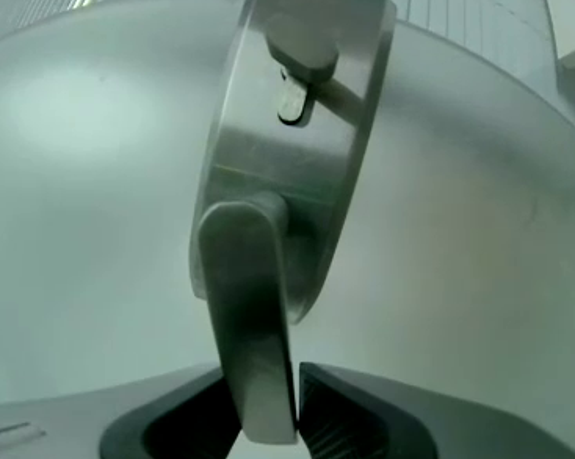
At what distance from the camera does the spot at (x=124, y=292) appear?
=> 214 mm
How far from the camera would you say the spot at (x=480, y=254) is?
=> 200 mm
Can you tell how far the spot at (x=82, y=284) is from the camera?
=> 215 mm
